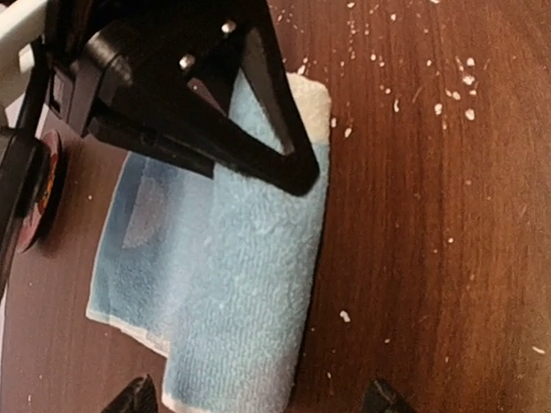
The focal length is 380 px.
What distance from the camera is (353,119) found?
15.9 cm

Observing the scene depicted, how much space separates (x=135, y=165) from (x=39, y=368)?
26.3 cm

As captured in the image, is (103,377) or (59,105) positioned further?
(103,377)

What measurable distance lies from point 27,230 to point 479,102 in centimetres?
46.1

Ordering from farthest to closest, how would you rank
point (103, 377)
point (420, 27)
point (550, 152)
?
point (103, 377) → point (420, 27) → point (550, 152)

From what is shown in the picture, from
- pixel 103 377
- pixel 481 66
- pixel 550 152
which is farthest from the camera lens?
pixel 103 377

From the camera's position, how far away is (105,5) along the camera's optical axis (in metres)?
0.081

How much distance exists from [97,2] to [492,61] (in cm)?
13.5

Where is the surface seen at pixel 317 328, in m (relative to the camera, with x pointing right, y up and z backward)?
(0.017, -0.048, -0.145)

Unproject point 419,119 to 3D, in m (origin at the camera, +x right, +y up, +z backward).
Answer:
(0.056, 0.034, -0.139)

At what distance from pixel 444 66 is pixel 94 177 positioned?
298 mm

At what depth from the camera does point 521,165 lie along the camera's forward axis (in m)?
0.110

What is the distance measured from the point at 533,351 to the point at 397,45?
131 millimetres

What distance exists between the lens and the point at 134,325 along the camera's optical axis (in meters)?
0.207

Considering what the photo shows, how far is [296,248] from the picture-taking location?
0.431 ft

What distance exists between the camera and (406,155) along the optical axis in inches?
5.48

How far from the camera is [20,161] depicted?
0.079 meters

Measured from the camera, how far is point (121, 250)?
0.744ft

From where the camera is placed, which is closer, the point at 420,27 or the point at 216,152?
the point at 216,152

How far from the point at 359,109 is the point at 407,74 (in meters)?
0.026

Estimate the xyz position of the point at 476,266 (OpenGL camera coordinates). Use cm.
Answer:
(6.6, -2.0, -11.3)

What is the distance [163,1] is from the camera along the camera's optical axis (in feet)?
0.307

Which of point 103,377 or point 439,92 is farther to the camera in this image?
point 103,377
